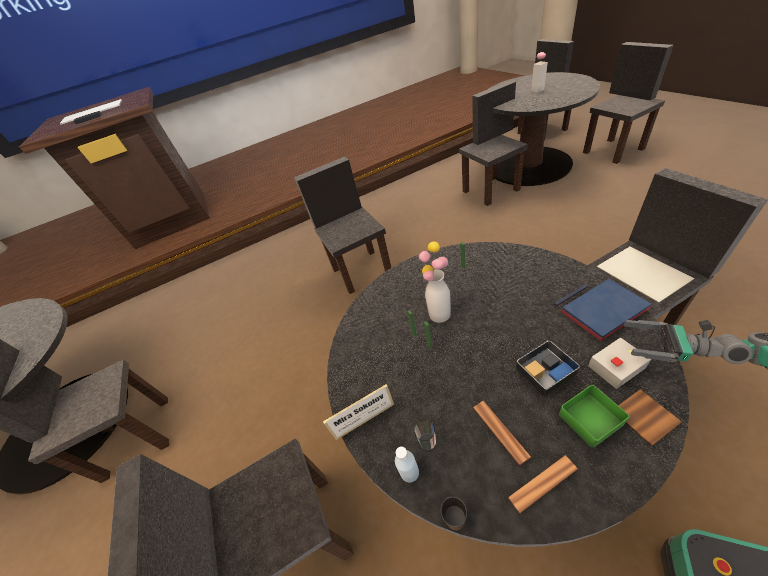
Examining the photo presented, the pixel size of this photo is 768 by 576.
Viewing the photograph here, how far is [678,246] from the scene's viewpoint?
1.754 m

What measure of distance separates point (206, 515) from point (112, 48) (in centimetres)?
500.4

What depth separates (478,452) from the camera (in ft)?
3.551

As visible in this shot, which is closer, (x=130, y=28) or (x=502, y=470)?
(x=502, y=470)

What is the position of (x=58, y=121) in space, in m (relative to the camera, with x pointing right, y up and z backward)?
(-2.997, 1.533, -3.114)

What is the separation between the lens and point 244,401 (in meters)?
2.252

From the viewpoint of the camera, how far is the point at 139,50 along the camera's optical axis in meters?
3.949

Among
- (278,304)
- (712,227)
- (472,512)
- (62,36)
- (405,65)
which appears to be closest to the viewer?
(472,512)

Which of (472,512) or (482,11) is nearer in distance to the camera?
(472,512)

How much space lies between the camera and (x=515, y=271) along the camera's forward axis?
1600 mm

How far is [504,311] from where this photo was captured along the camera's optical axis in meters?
1.450

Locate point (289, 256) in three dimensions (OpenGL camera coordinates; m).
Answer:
(-0.927, 0.309, -3.316)

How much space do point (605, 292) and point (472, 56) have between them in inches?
219.52

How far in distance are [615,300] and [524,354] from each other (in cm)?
43.9

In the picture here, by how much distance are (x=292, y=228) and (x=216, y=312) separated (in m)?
1.221

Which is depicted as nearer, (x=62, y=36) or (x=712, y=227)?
(x=712, y=227)

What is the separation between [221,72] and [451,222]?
3.755 m

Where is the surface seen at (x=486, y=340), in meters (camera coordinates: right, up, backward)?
(0.414, -0.212, -1.366)

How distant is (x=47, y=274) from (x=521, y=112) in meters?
4.919

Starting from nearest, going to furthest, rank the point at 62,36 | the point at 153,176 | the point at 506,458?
1. the point at 506,458
2. the point at 153,176
3. the point at 62,36

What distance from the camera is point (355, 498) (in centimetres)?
172.3

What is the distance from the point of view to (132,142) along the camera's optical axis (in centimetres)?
295.0

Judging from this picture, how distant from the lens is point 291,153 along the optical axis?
4620 millimetres
